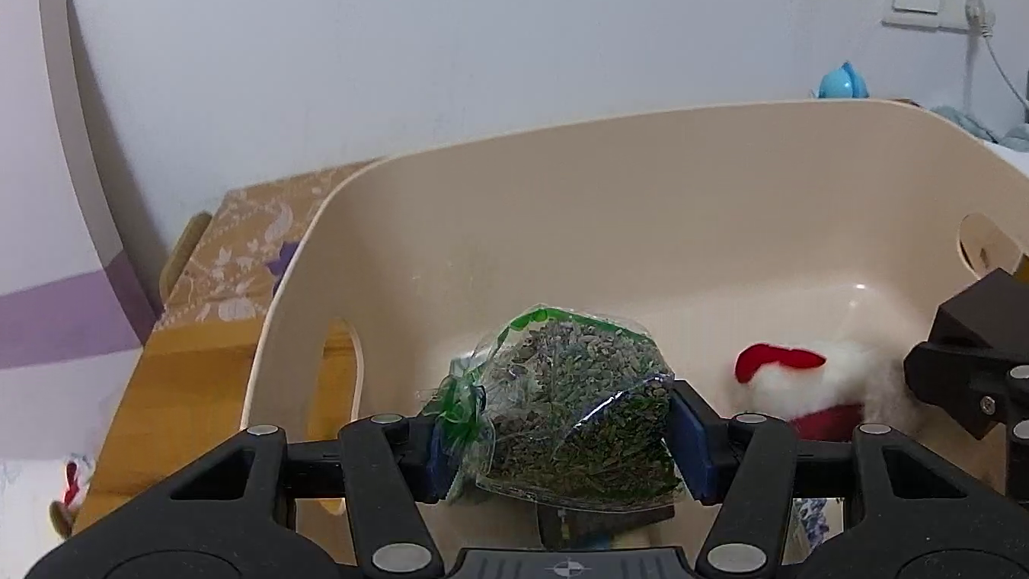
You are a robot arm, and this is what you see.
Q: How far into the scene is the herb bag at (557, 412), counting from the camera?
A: ~12.9 cm
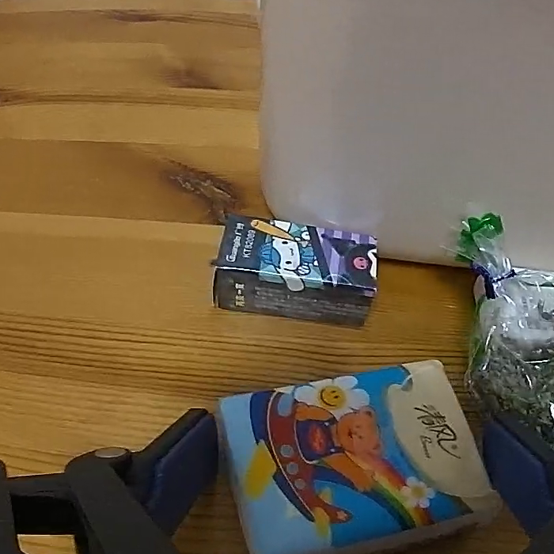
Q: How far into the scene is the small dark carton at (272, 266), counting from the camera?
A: ~18.0 cm
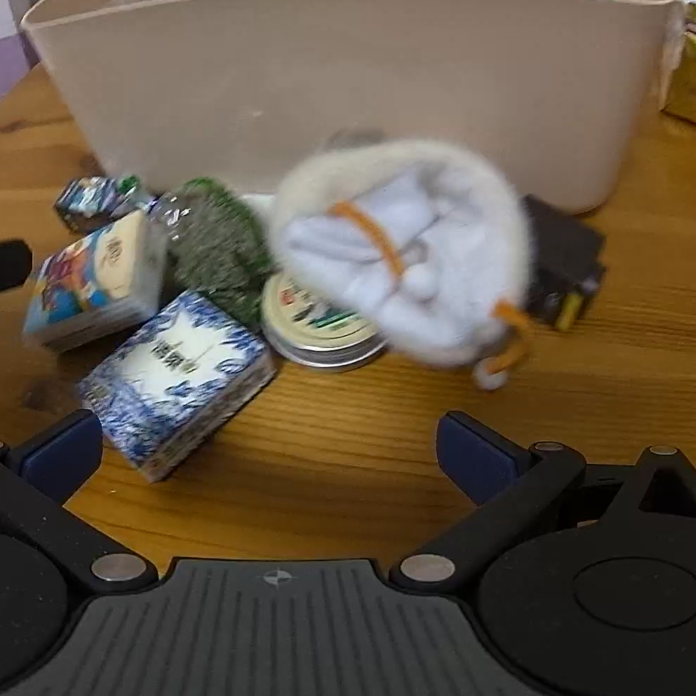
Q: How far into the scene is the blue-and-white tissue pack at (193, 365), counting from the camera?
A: ~18.6 cm
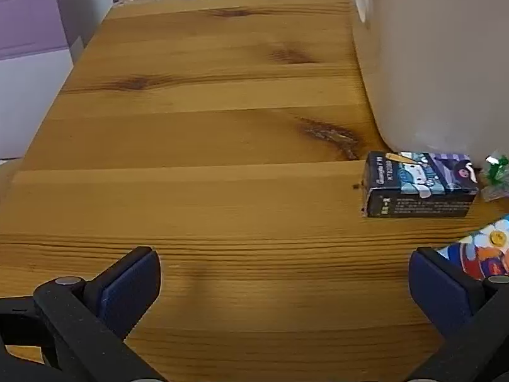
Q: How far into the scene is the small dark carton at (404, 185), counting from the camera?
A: ~20.6 cm
